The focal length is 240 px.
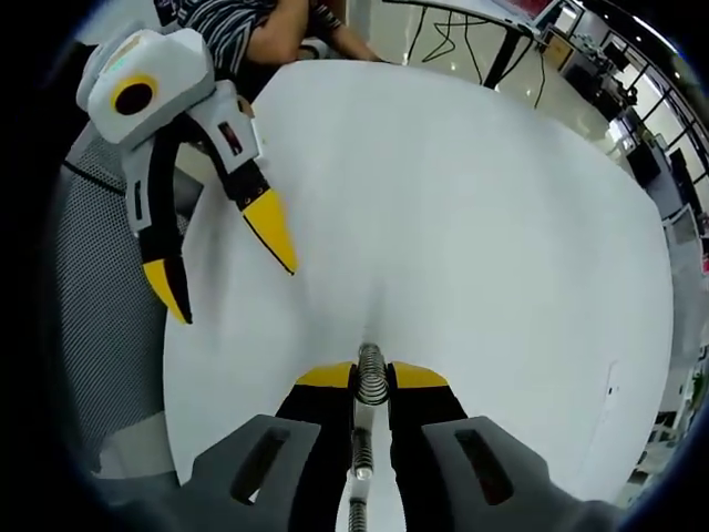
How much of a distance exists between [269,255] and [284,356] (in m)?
0.09

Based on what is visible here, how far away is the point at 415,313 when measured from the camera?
0.599ft

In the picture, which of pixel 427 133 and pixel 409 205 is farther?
pixel 427 133

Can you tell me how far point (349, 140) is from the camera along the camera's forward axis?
229mm

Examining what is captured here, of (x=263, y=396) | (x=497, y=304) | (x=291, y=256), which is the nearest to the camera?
(x=291, y=256)

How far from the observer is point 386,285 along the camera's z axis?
0.618 ft

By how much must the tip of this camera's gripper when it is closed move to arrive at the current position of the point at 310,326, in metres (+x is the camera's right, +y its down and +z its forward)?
(-0.045, -0.011, 0.052)

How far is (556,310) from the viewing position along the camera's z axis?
7.24 inches

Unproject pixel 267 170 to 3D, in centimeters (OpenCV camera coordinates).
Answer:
(-10.0, -9.6, 21.7)

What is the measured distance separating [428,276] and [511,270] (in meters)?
0.09

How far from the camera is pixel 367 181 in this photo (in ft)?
0.70

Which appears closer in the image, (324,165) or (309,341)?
(309,341)

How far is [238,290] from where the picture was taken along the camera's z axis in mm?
183

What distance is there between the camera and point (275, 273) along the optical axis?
0.19m

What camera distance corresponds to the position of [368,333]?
0.583ft

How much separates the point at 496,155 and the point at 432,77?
179 mm

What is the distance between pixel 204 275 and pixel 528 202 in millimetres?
354

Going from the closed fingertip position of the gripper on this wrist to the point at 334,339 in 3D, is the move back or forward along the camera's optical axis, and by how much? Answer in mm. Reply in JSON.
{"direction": "forward", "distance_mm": 50}

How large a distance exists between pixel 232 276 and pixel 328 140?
171 millimetres

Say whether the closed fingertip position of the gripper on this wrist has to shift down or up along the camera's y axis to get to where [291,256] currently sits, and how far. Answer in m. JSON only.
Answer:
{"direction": "up", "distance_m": 0.065}

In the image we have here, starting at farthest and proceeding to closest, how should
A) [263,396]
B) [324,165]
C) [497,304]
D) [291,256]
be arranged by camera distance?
[324,165]
[497,304]
[263,396]
[291,256]

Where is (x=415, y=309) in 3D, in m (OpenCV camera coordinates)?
(0.043, 0.038, 0.183)

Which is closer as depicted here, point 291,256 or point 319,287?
point 291,256

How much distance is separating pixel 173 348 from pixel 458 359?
10.55 inches

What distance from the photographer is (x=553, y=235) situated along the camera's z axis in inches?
8.16

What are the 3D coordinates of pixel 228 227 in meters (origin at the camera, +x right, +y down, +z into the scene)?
(-0.130, -0.034, 0.199)

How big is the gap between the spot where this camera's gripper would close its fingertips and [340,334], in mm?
56
